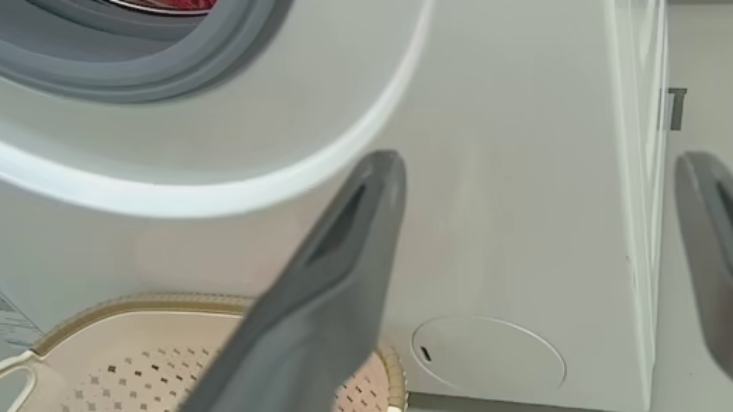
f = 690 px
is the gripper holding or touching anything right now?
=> No, the jaws are open and don't appear to be holding anything.
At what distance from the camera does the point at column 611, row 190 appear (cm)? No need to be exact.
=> Approximately 29 cm
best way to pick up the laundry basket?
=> by its rim or handle
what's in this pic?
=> Two grey gripper fingers in front of a white front-loading washing machine, with a beige perforated basket on the floor below its door opening.
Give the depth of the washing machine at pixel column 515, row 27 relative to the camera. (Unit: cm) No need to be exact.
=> Approximately 25 cm
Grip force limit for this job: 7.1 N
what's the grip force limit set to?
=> The grip force limit is 7.1 N.
